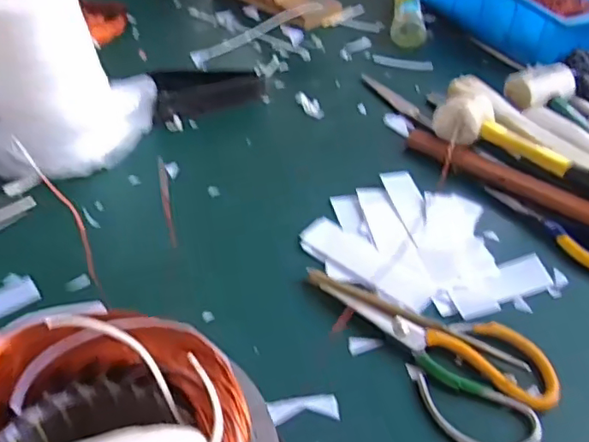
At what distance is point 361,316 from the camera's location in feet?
1.423

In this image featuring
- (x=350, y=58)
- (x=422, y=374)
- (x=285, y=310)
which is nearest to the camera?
(x=422, y=374)

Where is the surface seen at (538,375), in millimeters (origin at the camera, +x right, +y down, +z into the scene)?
(182, 116, 404)

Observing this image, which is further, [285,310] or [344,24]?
[344,24]

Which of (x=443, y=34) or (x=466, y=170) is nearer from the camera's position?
(x=466, y=170)

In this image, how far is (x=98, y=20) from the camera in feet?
2.601

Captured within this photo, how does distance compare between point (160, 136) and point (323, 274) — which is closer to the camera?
point (323, 274)

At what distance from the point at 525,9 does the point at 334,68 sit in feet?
0.876

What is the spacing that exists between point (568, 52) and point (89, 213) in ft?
2.030

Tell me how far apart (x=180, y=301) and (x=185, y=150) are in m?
0.190

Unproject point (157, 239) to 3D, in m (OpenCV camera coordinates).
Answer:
(-0.117, 0.016, 0.506)

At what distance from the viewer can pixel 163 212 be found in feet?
1.739

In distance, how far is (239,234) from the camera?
0.506 m

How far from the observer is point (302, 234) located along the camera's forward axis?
1.657 feet

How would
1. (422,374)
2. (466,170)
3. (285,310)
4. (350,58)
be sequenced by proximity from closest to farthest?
(422,374), (285,310), (466,170), (350,58)

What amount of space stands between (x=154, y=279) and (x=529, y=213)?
346 mm

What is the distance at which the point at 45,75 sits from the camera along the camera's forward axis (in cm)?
50.5

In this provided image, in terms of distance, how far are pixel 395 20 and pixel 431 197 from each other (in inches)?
13.99

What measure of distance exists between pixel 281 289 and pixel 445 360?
14.1 cm

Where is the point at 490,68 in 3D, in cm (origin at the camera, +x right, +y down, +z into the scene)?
(26.9, -20.8, 74.3)

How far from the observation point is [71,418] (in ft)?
0.904

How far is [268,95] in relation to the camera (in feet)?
2.184

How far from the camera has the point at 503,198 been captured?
54.0cm
